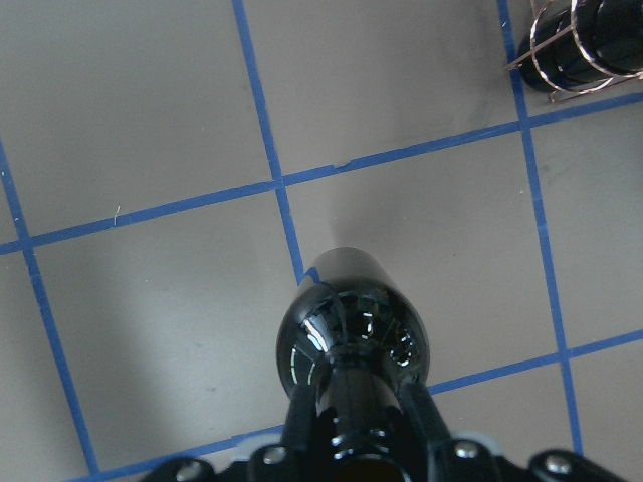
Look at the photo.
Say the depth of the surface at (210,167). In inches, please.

17.1

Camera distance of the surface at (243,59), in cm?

42.7

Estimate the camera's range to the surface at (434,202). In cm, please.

45.4

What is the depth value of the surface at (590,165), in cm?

46.1

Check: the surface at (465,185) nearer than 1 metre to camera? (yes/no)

Yes

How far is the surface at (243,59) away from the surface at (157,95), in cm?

8.6

